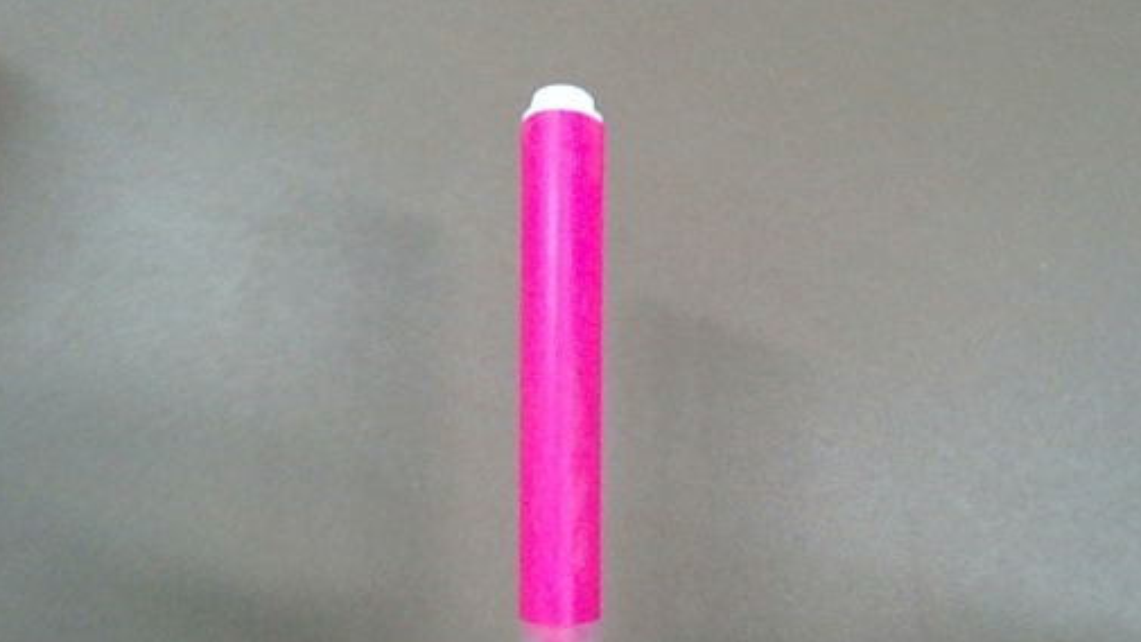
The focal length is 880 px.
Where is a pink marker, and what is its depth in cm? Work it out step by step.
Location: (561, 365)
Opposite edges: (521, 453), (600, 454)
Apparent size = sqrt((600 - 521)^2 + (454 - 453)^2) = 79 px
True size ≈ 1.4 cm
Depth = focal length * true size / apparent size = 880 * 1.4 / 79 = 15.6 cm
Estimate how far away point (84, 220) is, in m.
0.255
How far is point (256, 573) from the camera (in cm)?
24.9
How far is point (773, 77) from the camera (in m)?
0.264
